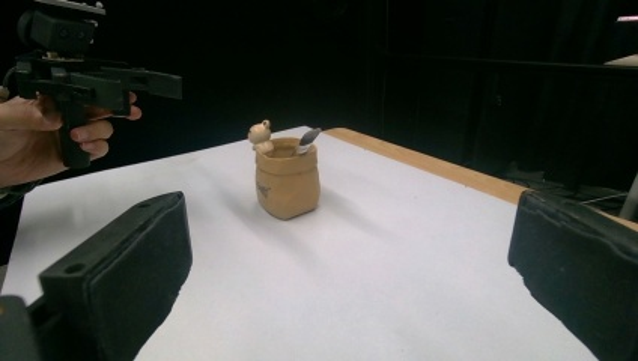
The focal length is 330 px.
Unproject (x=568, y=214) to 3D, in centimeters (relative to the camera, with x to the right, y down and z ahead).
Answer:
(5.1, 0.7, 6.6)

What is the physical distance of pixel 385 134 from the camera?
1688 millimetres

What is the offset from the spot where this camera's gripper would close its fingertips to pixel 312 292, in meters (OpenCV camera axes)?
(-0.014, 0.089, 0.165)

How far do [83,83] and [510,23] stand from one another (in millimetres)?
1561

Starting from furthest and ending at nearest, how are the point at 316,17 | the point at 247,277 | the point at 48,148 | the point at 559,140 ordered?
the point at 559,140 → the point at 316,17 → the point at 48,148 → the point at 247,277

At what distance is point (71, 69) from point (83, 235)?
17.7cm

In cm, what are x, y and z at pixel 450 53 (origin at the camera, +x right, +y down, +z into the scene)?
(57.8, -55.5, 142.3)

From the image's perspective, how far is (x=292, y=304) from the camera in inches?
10.47

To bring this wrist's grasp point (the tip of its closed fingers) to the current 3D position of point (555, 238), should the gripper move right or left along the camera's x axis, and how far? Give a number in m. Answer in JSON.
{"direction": "right", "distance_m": 0.041}

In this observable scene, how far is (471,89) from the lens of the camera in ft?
4.724

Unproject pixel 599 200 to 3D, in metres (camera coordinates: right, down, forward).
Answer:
(1.380, 0.101, 1.593)

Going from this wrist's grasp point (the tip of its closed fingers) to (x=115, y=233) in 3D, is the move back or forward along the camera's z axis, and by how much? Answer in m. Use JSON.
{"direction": "back", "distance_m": 0.045}

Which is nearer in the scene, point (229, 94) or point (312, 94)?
point (229, 94)

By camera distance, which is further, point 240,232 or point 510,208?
point 510,208

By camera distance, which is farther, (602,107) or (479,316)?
(602,107)

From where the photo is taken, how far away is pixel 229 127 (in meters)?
1.189

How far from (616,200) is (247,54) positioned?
1.818 meters

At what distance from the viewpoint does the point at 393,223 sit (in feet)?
1.220

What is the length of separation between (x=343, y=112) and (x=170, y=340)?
1.433 metres

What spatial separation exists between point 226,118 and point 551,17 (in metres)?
1.544

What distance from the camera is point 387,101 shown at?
1.612 meters

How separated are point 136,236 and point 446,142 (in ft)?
5.457

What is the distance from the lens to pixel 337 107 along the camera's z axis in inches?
60.55

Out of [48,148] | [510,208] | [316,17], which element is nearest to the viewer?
[48,148]

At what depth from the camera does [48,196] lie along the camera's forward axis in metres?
0.450

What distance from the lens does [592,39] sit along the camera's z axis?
4.811ft

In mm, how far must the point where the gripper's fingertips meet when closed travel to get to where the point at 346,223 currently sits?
267
